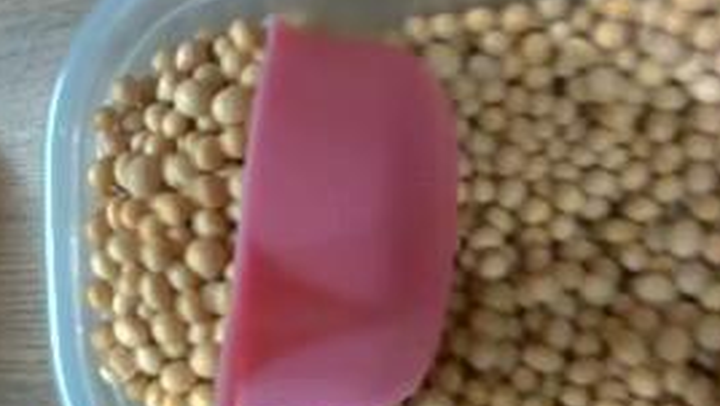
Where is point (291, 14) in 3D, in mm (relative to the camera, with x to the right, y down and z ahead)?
(-14, -38, 176)

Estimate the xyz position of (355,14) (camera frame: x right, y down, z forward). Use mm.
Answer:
(-2, -38, 180)

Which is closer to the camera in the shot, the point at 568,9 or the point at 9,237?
the point at 568,9

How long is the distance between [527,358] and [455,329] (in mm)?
15

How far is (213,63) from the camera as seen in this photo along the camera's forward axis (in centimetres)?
17.3

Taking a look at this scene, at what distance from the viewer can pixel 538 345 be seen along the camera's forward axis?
6.97 inches

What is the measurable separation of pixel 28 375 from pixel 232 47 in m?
0.15

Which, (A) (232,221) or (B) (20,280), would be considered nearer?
(A) (232,221)

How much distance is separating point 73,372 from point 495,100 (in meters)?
0.10

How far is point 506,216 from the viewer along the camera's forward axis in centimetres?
18.4

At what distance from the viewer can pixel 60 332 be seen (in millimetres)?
171

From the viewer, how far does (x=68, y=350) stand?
0.17 metres

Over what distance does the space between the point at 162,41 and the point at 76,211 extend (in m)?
0.04

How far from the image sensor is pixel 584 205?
180 millimetres

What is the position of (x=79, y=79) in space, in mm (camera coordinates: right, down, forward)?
(-57, -25, 173)

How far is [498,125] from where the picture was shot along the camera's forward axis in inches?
7.28

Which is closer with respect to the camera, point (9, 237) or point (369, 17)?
point (369, 17)

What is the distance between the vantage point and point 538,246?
18.2 centimetres

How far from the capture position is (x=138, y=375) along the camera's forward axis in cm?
16.9

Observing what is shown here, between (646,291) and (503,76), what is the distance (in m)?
0.05

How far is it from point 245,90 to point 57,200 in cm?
4.5
